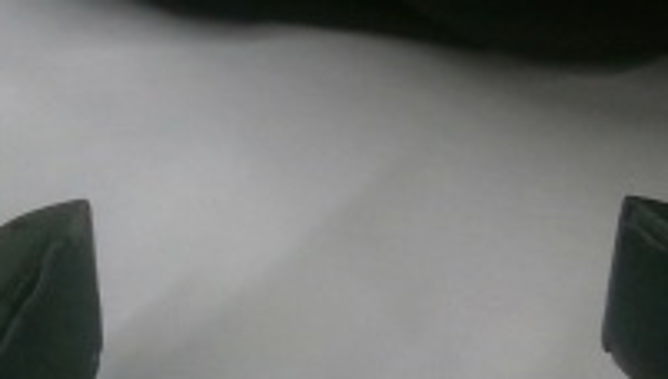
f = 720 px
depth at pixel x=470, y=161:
0.169 meters.
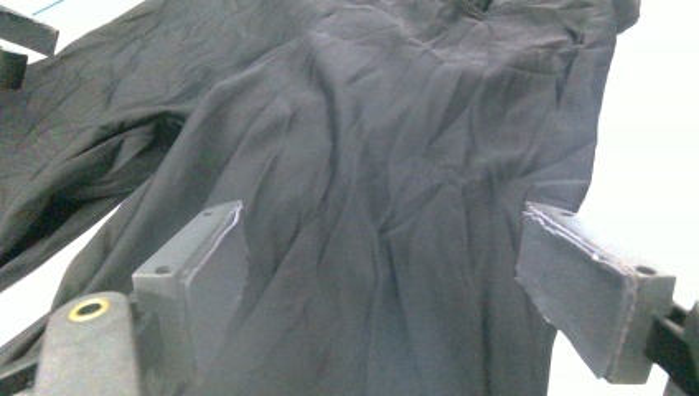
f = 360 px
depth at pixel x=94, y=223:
0.179 meters.
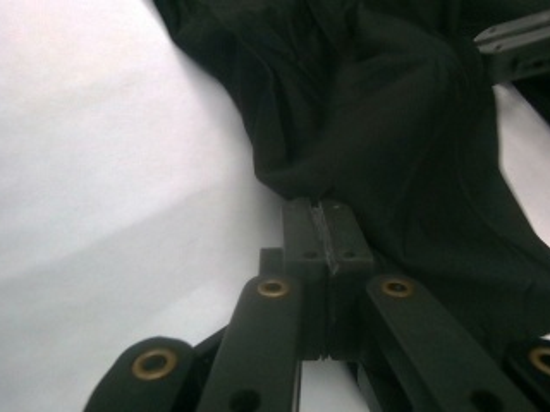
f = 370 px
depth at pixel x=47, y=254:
0.124 meters.
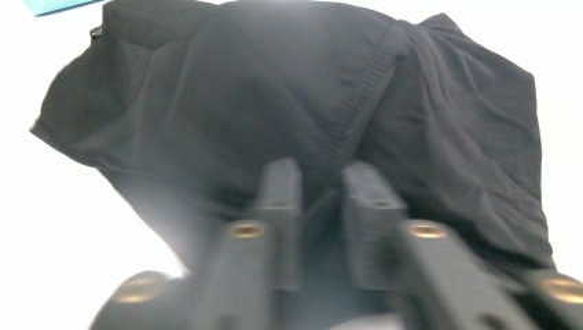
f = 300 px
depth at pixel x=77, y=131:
0.171 meters.
